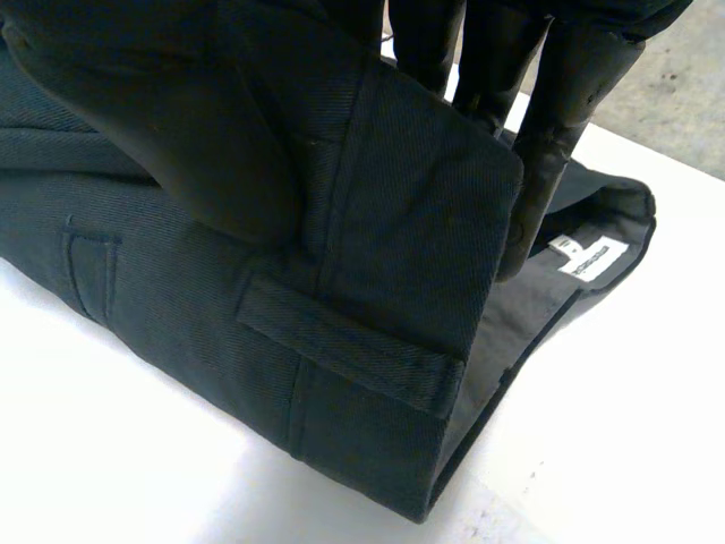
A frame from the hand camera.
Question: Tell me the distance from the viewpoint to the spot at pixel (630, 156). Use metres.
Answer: Around 0.502 meters

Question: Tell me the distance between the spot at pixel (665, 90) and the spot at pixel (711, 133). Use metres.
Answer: Around 0.070 meters

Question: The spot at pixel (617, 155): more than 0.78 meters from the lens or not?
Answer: No

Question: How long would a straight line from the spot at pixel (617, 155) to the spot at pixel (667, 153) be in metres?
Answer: Around 0.088 meters

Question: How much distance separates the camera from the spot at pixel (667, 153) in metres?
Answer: Around 0.528 meters

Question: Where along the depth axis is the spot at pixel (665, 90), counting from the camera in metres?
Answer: Around 0.507 meters

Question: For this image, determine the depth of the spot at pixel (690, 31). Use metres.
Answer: Around 0.475 meters

